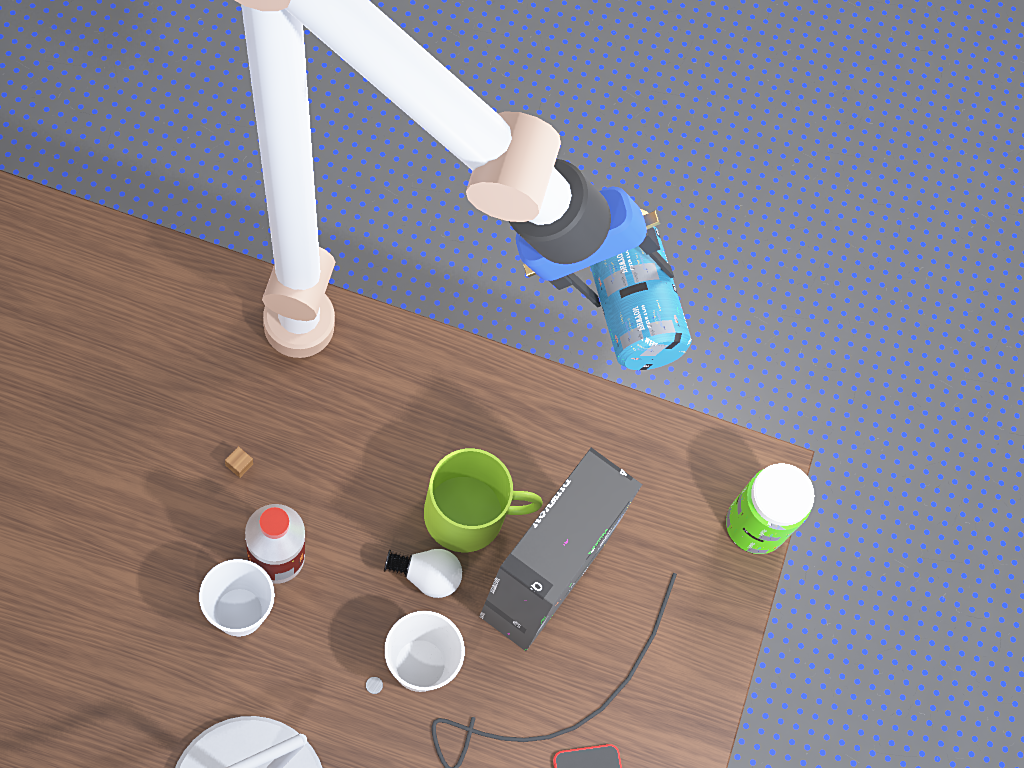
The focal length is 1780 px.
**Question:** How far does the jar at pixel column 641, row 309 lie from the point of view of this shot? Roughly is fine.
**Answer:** 5 ft.

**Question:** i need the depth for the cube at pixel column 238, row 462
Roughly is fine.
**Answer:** 6 ft.

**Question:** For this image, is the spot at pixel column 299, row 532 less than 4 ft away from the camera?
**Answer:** Nope.

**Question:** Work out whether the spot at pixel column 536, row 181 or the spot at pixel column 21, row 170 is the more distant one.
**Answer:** The spot at pixel column 21, row 170.

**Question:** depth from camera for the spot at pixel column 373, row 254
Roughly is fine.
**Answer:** 9 ft.

